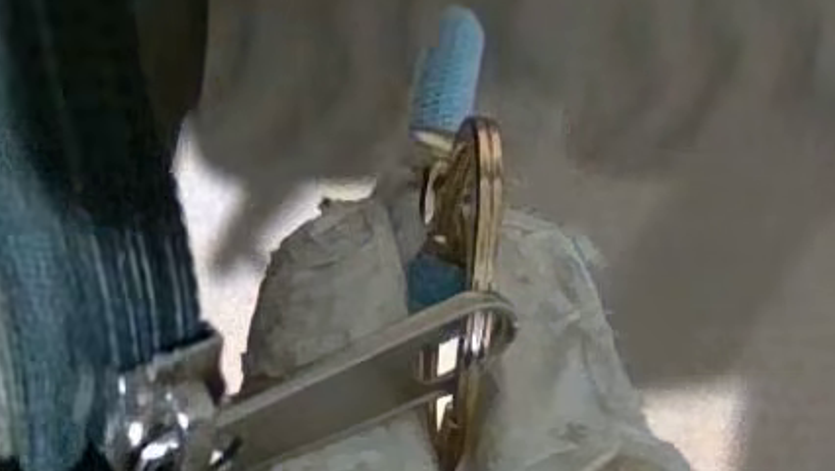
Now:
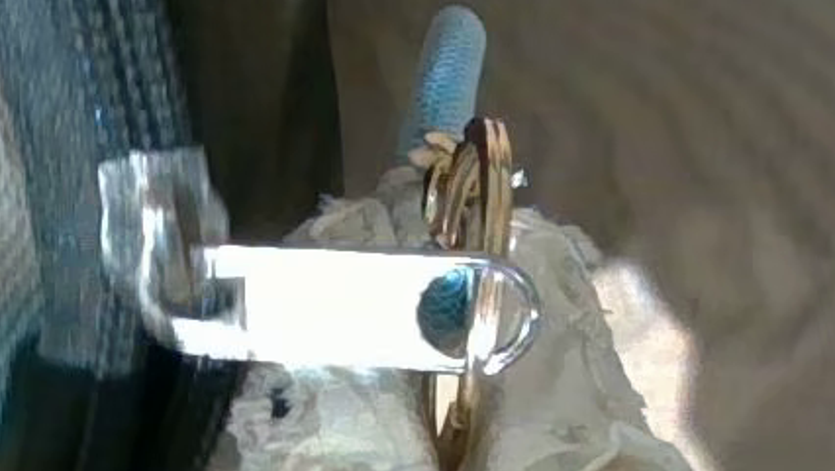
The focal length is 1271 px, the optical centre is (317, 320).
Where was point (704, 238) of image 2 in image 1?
[598, 16]
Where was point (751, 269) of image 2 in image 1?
[648, 53]
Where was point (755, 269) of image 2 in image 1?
[652, 53]
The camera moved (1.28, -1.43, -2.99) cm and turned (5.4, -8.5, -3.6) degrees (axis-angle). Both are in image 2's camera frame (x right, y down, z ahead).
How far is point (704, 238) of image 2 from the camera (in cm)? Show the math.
Same point in image 1: (598, 16)
Lens distortion: small
Without the rotation = (598, 16) rotated by (-5.4, 8.5, 3.6) degrees = (813, 154)
Shift in x = 813 − 704 = 109 px
Pixels from centre = 813 − 317 = 496 px
Depth = (focal length × move right − pixels from centre × move ahead) ÷ shift = (1271 × 1.28 − 496 × (-2.99)) ÷ 109 = (1626.88 − (-1483.04)) ÷ 109 = 3109.92 ÷ 109 = 28.5 cm
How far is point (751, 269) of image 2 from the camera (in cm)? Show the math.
Same point in image 1: (648, 53)
Lens distortion: small
Without the rotation = (648, 53) rotated by (-5.4, 8.5, 3.6) degrees = (866, 194)
Shift in x = 866 − 751 = 115 px
Pixels from centre = 866 − 317 = 549 px
Depth = (focal length × move right − pixels from centre × move ahead) ÷ shift = (1271 × 1.28 − 549 × (-2.99)) ÷ 115 = (1626.88 − (-1641.51)) ÷ 115 = 3268.39 ÷ 115 = 28.4 cm
